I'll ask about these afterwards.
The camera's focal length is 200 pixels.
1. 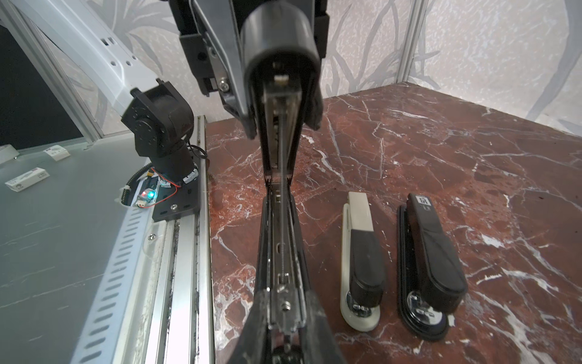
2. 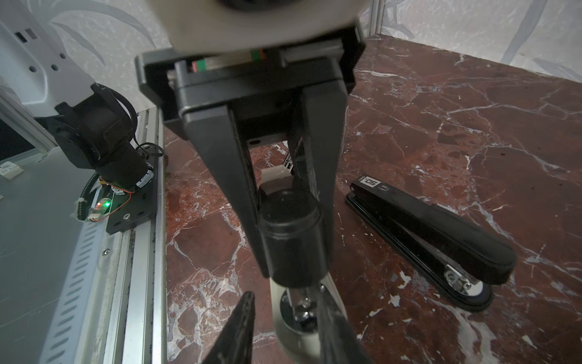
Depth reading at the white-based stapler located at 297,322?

9.2 centimetres

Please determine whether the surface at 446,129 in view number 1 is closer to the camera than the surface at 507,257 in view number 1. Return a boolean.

False

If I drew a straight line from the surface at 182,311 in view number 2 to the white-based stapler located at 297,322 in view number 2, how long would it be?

19.0 centimetres

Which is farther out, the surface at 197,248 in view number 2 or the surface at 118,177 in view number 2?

The surface at 118,177 in view number 2

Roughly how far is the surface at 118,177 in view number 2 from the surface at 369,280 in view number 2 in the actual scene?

38.1 centimetres

